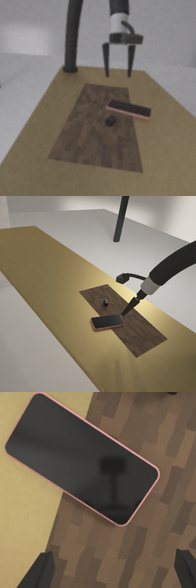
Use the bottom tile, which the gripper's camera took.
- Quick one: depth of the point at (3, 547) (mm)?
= 246
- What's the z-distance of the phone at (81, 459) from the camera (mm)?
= 219
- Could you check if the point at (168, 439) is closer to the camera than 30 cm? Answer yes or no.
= Yes
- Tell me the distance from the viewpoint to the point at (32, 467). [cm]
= 22.4
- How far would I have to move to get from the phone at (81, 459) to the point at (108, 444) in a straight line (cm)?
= 3.2
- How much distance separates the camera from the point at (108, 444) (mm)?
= 216
